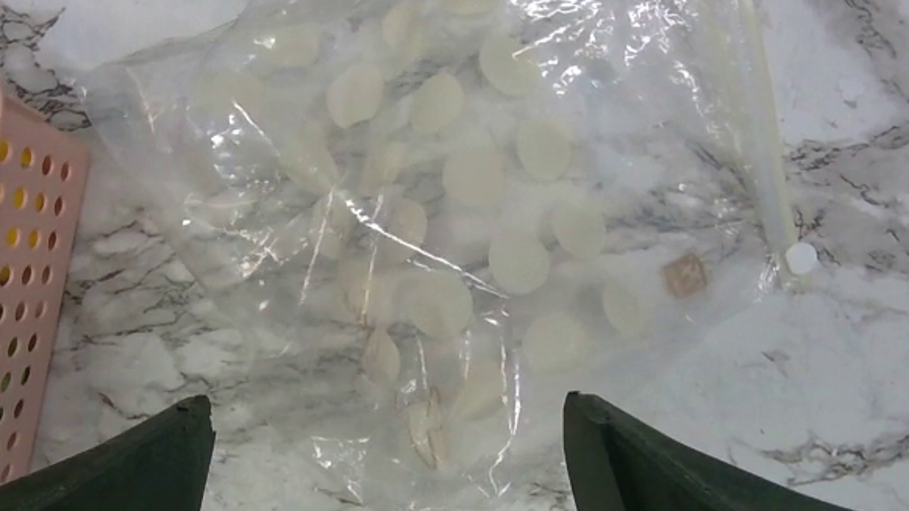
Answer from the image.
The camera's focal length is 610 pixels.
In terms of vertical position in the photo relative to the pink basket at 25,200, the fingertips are further down.
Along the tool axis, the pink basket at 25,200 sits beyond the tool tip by 10.5 centimetres.
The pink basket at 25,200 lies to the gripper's left.
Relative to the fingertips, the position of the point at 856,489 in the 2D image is lower.
